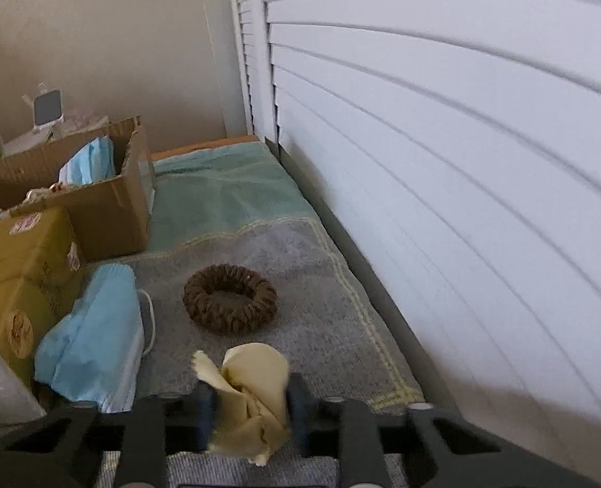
Input: Less than 13 centimetres from the camera: is that where the spot at pixel <538, 182> is?
Output: yes
Input: I'm wondering how far the spot at pixel <266, 366> is from the spot at pixel <537, 235>. Round it. Write numbers in words.
Output: ten centimetres
Input: Estimate the distance between the camera and the spot at pixel <338, 102>. Round it. Write numbers in words.
Output: twenty-five centimetres
Input: Estimate depth: the spot at pixel <266, 366>. Round it. Write numbers in words.
Output: thirteen centimetres
Input: how far away is the spot at pixel <272, 433> from the camera in this shot
Round it. Write numbers in words.
Output: eleven centimetres
Input: How far does the camera sit from the spot at pixel <537, 235>? Round it. Write numbers in words.
Output: eleven centimetres
Input: depth from camera for the spot at pixel <304, 146>
Round it. Write numbers in words.
Output: thirty-six centimetres
